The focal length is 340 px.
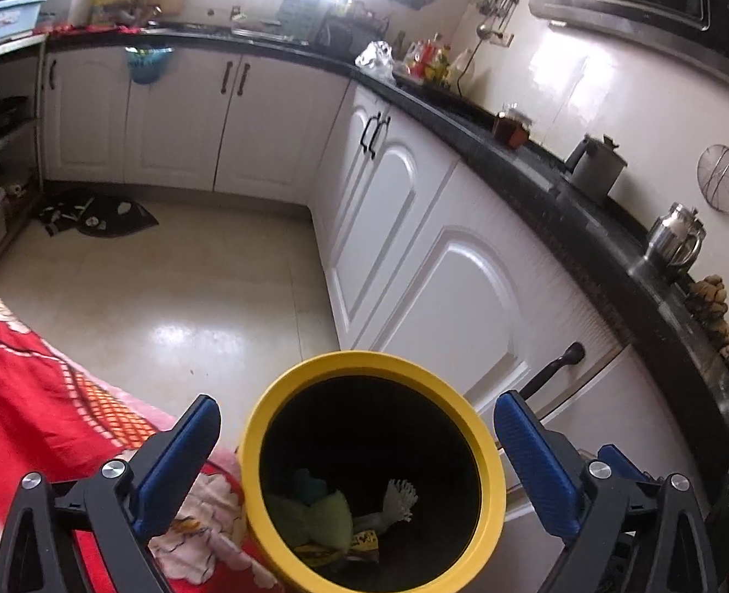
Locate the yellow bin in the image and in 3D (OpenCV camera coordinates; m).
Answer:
(490,452), at (0.141, 0.171, 0.326)

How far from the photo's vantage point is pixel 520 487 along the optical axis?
0.325m

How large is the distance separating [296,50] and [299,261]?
82.0 cm

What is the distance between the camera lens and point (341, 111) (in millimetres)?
1145

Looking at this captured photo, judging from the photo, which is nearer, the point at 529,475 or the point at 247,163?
the point at 529,475

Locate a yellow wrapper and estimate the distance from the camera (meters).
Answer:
[364,541], 0.377 meters

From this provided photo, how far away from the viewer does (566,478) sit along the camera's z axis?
0.210 ft

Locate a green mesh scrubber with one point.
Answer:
(323,521)

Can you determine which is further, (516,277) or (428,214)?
(428,214)

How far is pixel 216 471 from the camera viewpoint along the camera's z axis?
0.598 feet

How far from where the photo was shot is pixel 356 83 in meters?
1.042

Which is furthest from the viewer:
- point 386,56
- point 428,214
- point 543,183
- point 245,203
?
point 245,203

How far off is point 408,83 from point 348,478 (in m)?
0.966

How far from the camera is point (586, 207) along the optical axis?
0.477m

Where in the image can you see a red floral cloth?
[9,398]

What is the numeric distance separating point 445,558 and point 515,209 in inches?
16.27

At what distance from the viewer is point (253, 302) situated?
1060 mm

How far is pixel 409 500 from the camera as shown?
0.388 meters

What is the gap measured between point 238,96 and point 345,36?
0.691 meters

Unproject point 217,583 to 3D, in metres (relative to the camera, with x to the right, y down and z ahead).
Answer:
(-0.086, 0.168, 0.130)

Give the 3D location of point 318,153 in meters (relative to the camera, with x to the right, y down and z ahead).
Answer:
(-0.181, -0.578, 1.271)
